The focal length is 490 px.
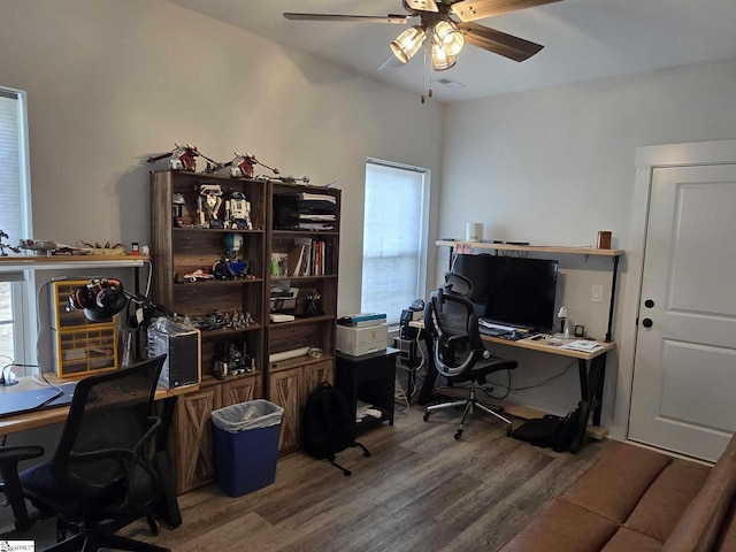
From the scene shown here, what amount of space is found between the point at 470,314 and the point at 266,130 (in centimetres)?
192

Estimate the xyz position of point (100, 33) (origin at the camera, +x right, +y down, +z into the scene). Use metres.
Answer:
(-1.39, -1.25, 2.55)

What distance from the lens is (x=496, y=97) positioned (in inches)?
171

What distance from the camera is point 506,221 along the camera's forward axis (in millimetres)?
4355

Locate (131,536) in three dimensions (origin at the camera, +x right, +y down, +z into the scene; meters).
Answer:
(-1.15, 1.26, 2.38)

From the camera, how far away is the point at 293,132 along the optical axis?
348cm

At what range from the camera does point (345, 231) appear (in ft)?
12.9

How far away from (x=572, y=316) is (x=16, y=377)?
12.2 feet

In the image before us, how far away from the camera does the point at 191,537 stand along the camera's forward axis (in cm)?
238

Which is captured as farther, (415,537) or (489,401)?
(489,401)

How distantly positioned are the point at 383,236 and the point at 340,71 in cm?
139

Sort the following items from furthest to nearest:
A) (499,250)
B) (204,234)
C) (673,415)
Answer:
(499,250) → (673,415) → (204,234)

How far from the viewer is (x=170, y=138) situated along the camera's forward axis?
9.39 feet

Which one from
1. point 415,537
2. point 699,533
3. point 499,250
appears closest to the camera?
point 699,533

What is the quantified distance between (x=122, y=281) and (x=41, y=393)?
745 mm

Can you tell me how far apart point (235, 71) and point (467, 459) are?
9.70 feet

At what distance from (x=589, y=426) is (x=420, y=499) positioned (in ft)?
5.66

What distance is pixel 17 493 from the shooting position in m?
1.76

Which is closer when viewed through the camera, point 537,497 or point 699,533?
point 699,533

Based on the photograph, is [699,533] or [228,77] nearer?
[699,533]

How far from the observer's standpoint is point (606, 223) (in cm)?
378

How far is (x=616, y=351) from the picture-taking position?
376cm

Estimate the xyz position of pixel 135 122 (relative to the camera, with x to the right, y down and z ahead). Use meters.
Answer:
(-1.28, -0.85, 2.71)
